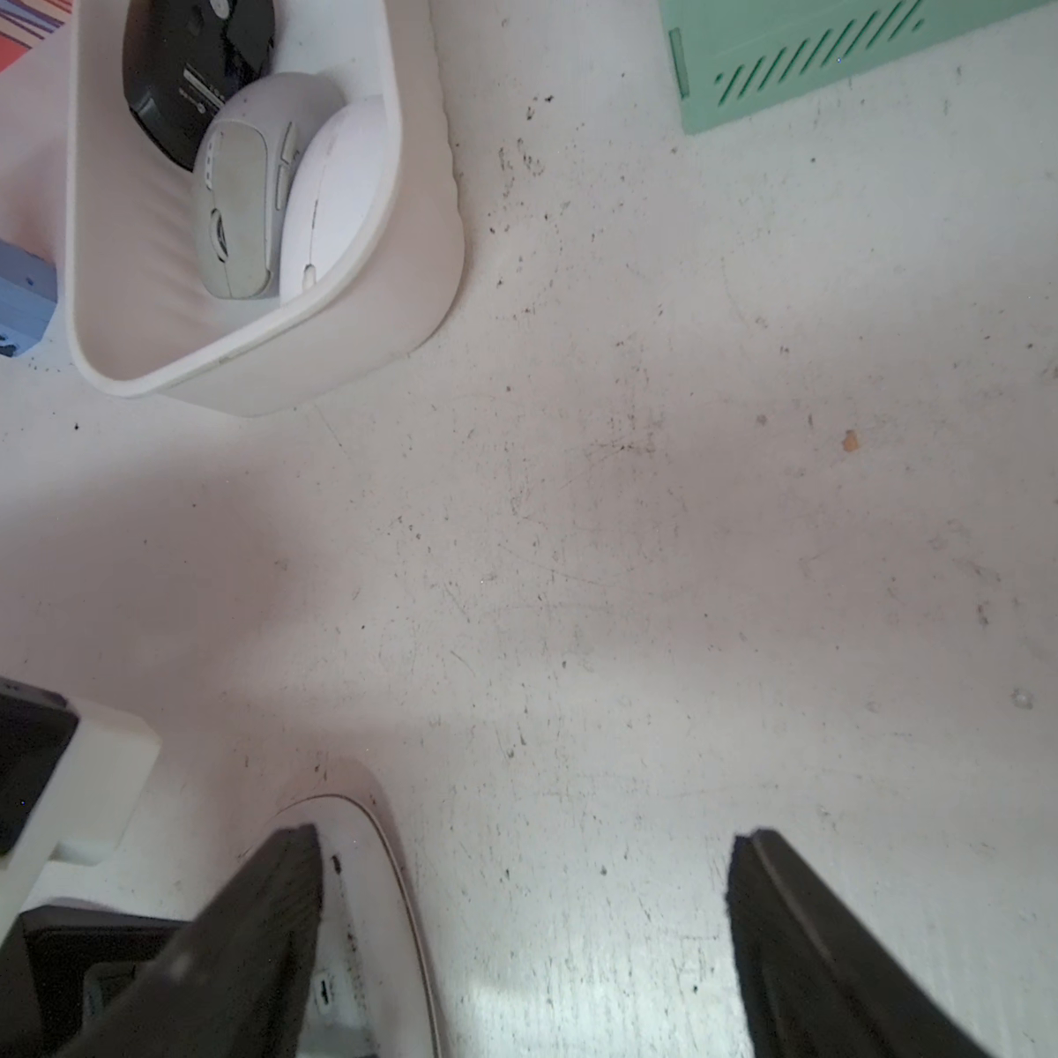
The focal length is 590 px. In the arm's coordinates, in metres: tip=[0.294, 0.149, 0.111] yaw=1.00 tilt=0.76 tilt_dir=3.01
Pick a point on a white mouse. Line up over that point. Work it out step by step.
White mouse: pixel (267, 122)
Going straight down, the gripper lands at: (665, 766)
Error right in the picture ≈ -0.155 m
Error up in the picture ≈ 0.245 m
Picture right, in the arm's axes = (cos(yaw), sin(yaw)) = (cos(1.00), sin(1.00)) = (0.540, 0.841)
Picture up, in the arm's axes = (-sin(yaw), cos(yaw)) = (-0.841, 0.540)
Move = error right · picture right + error up · picture up = -0.155 · (0.540, 0.841) + 0.245 · (-0.841, 0.540) = (-0.290, 0.002) m
Target = tip + move = (0.294, 0.149) + (-0.290, 0.002) = (0.004, 0.151) m
Length of the move = √((-0.290)² + 0.002²) = 0.290 m
Lined up before moving (within 0.02 m)? 0.290 ≥ 0.02, so no
